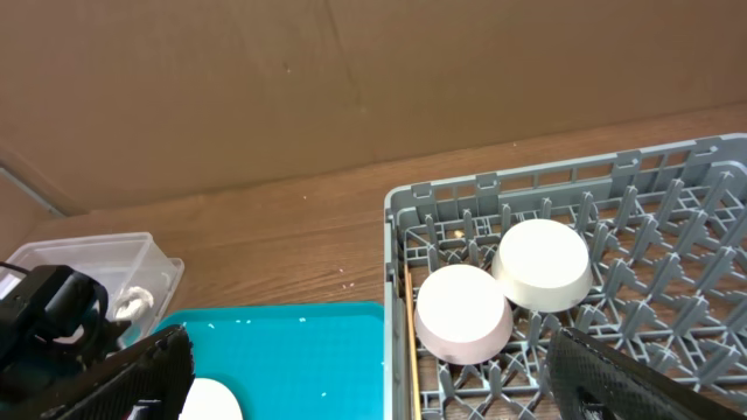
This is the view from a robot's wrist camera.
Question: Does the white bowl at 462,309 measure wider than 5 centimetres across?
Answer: Yes

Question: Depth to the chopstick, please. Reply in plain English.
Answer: Depth: 55.8 centimetres.

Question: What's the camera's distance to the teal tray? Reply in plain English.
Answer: The depth is 54.2 centimetres.

